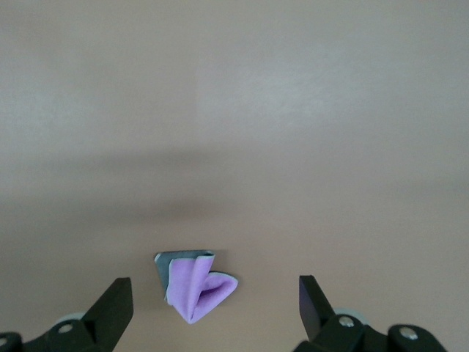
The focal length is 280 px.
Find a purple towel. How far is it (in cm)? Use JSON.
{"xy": [196, 290], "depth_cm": 52.9}
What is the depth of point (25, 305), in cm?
57.4
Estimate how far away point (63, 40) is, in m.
0.48
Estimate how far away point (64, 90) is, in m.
0.50
